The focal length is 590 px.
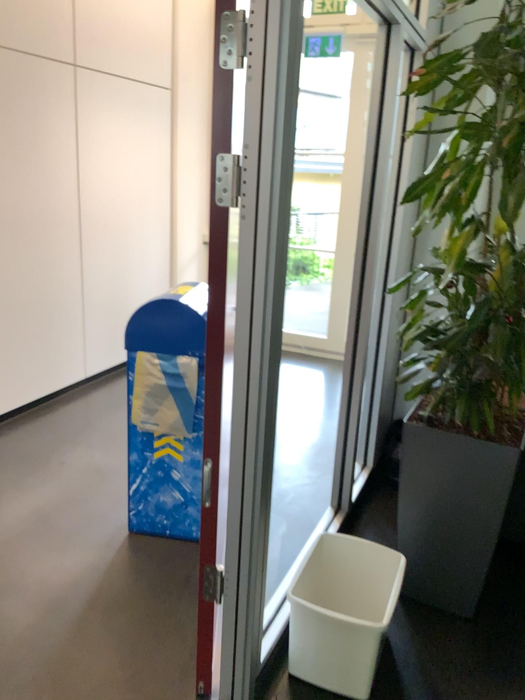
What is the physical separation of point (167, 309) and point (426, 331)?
39.9 inches

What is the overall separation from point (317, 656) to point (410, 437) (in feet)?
2.58

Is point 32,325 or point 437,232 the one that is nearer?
point 437,232

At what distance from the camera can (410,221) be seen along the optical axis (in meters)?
2.74

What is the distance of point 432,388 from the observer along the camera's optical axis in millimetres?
2061

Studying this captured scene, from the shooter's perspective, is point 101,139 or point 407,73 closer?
point 407,73

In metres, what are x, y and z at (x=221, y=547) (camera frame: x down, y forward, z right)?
(0.58, 1.66, -0.11)

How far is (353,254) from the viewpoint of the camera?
2428 mm

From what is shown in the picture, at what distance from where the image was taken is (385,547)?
7.30ft

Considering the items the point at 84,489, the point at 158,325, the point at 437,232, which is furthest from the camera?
the point at 84,489

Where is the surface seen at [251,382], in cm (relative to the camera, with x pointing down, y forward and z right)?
(10, 150, -3)

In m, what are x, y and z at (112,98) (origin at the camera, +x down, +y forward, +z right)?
(-1.67, 4.03, -1.02)

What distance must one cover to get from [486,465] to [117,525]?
1.61 m

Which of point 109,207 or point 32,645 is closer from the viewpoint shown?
point 32,645

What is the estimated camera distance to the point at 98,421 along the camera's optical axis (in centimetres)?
367

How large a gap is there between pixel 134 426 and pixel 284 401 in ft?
2.77

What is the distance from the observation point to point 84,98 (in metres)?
3.79

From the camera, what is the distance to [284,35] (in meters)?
1.25

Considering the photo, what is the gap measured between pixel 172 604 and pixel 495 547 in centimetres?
145

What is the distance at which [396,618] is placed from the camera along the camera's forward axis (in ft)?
7.27

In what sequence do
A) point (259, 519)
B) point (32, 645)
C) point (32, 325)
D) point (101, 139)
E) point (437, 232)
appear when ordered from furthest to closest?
point (101, 139)
point (32, 325)
point (437, 232)
point (32, 645)
point (259, 519)

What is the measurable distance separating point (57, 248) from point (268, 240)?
277 cm

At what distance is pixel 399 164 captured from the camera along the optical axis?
272cm
